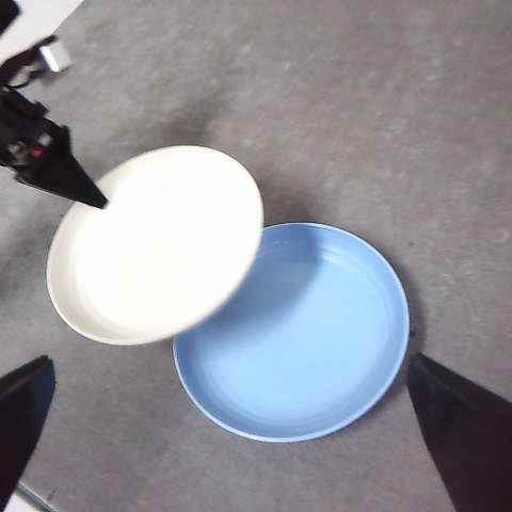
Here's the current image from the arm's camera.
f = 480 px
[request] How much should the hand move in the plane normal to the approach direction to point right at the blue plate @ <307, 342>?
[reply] right 6.5 cm, then down 14.5 cm
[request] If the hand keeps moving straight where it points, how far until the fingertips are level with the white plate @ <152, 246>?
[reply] around 31.0 cm
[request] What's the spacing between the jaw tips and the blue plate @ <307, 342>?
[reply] around 29.4 cm
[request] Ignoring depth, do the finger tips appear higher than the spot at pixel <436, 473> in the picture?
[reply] yes
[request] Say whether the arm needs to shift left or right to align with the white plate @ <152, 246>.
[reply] left
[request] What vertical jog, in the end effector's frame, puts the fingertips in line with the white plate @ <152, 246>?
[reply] down 8.1 cm
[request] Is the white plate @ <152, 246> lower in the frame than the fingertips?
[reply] no
